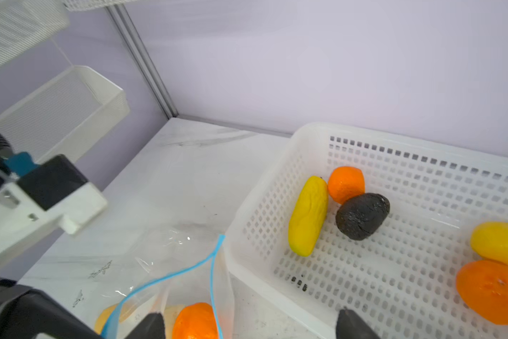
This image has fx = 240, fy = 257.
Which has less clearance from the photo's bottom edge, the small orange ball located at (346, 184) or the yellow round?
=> the yellow round
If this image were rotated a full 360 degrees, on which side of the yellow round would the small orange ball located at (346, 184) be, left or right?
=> left
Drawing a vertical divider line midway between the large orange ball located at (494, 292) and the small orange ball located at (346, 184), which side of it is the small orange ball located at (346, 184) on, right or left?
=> left
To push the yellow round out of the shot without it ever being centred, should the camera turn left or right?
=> left
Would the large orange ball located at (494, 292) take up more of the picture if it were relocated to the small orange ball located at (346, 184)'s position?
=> no
